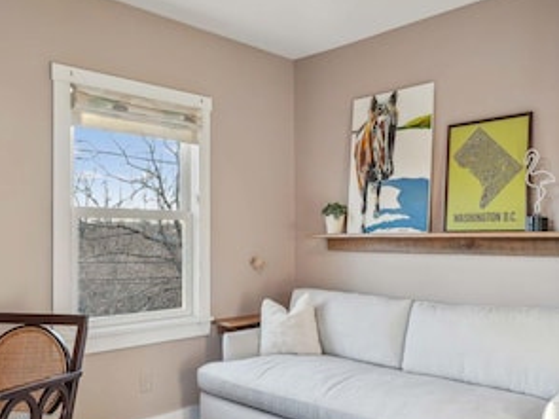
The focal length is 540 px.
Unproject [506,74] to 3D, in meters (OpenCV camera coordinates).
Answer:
(1.29, -0.75, 3.09)

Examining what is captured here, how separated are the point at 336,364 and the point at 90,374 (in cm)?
140

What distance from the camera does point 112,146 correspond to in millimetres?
3332

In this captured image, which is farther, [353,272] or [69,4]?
[353,272]

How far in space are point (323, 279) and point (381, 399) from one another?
1633 millimetres

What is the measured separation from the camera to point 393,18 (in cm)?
347

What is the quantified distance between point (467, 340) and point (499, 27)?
1.78 metres

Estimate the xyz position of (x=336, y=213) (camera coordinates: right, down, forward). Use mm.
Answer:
(400, 35, 3783)

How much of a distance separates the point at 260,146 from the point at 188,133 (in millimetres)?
622

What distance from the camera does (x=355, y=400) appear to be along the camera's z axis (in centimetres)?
246

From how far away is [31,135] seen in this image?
2.93 m

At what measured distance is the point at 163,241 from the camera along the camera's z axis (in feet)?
11.6

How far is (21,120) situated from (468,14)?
2584mm

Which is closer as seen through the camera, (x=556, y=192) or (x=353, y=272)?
(x=556, y=192)

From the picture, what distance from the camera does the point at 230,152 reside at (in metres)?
3.82

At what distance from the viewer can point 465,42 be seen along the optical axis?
3.28 meters

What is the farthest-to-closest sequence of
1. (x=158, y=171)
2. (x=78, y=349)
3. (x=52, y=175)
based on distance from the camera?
(x=158, y=171) → (x=52, y=175) → (x=78, y=349)

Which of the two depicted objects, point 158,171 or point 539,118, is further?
point 158,171

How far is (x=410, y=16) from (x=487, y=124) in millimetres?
864

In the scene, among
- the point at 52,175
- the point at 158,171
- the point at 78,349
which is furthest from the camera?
the point at 158,171

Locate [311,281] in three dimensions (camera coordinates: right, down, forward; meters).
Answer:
(0.25, 0.55, 4.10)

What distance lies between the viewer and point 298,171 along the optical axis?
4.21m

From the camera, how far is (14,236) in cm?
284
